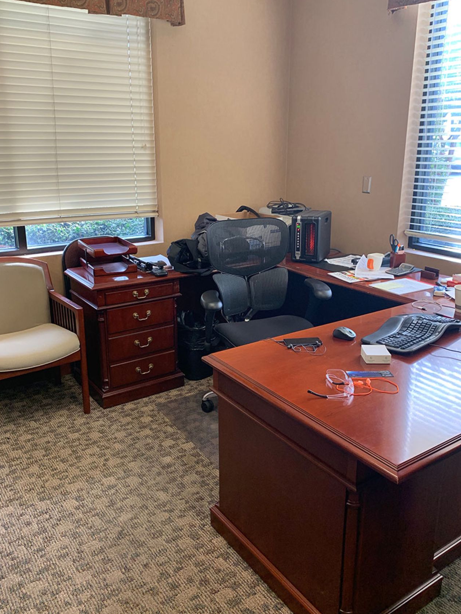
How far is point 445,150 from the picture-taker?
2990 mm

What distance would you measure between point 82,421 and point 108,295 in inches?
28.2

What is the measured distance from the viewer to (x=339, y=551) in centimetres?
143

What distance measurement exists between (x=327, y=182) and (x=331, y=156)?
187 mm

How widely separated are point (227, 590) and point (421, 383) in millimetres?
960

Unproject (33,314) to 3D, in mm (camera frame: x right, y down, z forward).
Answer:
(-1185, 42, 3034)

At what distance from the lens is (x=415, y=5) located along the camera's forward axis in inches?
114

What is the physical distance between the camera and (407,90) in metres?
3.05

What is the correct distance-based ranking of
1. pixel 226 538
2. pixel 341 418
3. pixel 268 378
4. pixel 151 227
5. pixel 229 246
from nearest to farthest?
pixel 341 418 < pixel 268 378 < pixel 226 538 < pixel 229 246 < pixel 151 227

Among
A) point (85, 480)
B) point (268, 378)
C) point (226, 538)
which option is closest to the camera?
point (268, 378)

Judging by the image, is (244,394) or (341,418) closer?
(341,418)

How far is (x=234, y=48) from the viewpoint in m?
3.56

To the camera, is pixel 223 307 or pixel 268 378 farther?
pixel 223 307

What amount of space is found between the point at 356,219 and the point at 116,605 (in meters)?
2.73

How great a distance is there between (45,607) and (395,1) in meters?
3.38

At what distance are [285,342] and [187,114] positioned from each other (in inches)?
85.6

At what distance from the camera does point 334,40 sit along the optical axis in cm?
345

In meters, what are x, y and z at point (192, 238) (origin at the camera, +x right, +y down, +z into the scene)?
(-0.26, -0.46, 3.40)

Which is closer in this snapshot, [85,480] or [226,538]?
[226,538]

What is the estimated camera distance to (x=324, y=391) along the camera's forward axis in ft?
5.07

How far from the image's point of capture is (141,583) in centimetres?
178

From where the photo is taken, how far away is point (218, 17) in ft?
11.2

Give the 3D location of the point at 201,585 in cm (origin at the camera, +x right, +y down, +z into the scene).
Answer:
(-10, 96, 177)
